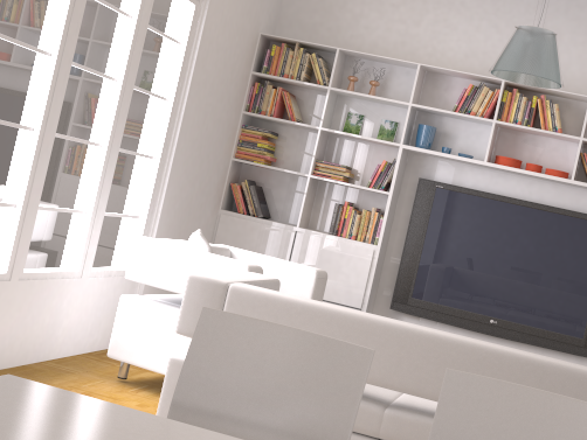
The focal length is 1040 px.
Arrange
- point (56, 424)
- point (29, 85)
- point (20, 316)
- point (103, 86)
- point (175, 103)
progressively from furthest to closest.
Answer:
point (175, 103) > point (103, 86) > point (20, 316) > point (29, 85) > point (56, 424)

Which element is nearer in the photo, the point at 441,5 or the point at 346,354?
the point at 346,354

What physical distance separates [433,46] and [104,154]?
3214 mm

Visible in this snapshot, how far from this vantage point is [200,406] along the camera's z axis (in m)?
2.69

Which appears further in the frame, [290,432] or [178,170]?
[178,170]

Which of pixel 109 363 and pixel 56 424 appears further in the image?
pixel 109 363

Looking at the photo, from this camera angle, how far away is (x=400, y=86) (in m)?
8.33

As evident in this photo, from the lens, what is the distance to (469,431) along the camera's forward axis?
2536 mm

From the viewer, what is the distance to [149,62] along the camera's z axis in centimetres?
669

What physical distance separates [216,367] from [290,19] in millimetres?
6325

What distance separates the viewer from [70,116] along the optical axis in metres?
5.91

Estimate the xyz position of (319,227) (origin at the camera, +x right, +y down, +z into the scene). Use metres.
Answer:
(0.22, 0.06, 8.47)

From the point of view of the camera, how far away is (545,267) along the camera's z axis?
311 inches

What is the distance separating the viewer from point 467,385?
8.45 ft

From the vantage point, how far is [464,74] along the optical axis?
26.1 ft

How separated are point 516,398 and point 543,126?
217 inches

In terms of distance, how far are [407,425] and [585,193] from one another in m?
4.33

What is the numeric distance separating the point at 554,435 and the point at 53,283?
4.09 meters

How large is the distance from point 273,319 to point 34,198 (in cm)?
197

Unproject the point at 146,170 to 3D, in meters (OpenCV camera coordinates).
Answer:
(-0.98, -0.33, 7.04)

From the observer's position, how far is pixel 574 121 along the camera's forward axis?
26.1 feet

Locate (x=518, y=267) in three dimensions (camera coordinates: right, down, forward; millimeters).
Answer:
(1744, 372, 7943)

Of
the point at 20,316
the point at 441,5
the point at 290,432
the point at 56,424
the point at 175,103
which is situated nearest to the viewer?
the point at 56,424
